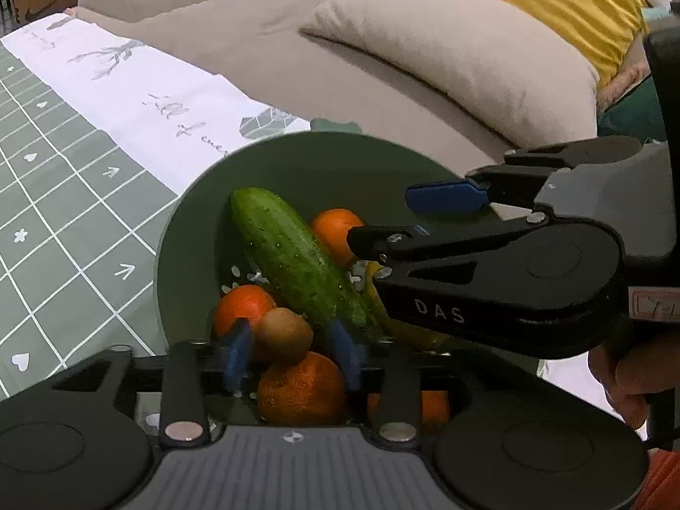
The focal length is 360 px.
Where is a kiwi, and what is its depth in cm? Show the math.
Position in the image: (286, 335)
Endpoints: (261, 353), (305, 320)
Size in pixels = √((305 − 261)² + (353 − 320)²) = 55 px
Real size ≈ 2.7 cm
Depth = focal length × real size ÷ size in pixels = 360 × 2.7 ÷ 55 = 17.7 cm
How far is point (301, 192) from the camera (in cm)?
23.3
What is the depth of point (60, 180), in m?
0.27
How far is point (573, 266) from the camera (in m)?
0.07
